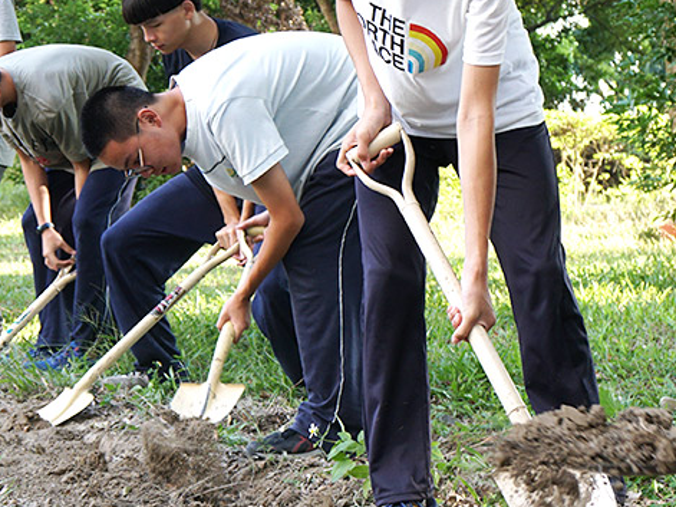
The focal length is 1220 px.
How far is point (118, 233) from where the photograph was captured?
196 inches

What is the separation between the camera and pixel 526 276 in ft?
9.98

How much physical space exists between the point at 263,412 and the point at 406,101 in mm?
1985

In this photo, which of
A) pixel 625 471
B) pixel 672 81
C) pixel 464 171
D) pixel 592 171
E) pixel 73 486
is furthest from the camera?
pixel 592 171

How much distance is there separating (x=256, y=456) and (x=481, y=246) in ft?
5.72

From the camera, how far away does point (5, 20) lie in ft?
20.2

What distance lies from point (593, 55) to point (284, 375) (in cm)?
2081

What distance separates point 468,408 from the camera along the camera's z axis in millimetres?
4563

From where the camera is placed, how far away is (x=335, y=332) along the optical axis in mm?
4099

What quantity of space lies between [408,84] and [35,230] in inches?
142

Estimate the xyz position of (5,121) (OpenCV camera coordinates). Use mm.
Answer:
(-1524, -604, 5535)

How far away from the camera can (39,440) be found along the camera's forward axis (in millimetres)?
4471

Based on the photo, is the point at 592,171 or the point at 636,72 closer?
the point at 636,72

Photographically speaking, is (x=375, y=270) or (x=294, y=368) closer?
(x=375, y=270)

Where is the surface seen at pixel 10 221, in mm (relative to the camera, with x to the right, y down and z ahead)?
(-4239, -408, 15714)

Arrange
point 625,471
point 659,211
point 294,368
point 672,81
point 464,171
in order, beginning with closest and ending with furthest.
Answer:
point 625,471 → point 464,171 → point 294,368 → point 672,81 → point 659,211

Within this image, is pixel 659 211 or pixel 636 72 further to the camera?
pixel 659 211

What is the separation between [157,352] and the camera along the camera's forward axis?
5.27m

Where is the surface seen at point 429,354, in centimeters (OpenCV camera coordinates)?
(40, 43, 532)

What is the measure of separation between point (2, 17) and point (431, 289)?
306 centimetres

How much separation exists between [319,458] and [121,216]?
180 cm

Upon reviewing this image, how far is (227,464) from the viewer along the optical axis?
166 inches

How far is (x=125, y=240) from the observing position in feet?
16.3
